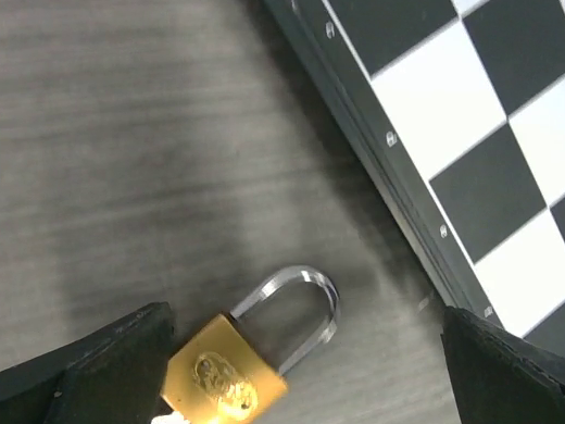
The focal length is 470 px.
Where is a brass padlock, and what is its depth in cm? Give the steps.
Location: (223, 385)
Endpoints: (203, 327), (271, 403)
Size in pixels = √((271 − 203)² + (403 − 327)²) = 102 px
Real size ≈ 3.4 cm
Distance from the camera = focal length × real size ÷ size in pixels = 470 × 3.4 ÷ 102 = 15.7 cm
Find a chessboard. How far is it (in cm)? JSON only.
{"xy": [555, 117], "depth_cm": 16.0}
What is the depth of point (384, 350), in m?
0.18
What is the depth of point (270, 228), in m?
0.16
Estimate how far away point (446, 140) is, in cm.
14.9
